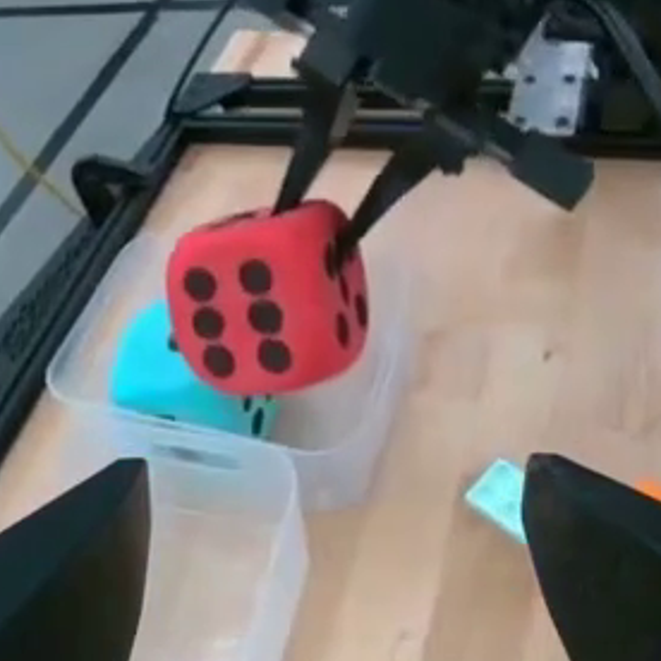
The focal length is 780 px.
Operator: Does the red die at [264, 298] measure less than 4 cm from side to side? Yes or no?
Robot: No
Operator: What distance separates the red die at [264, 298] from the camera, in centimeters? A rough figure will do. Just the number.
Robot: 34
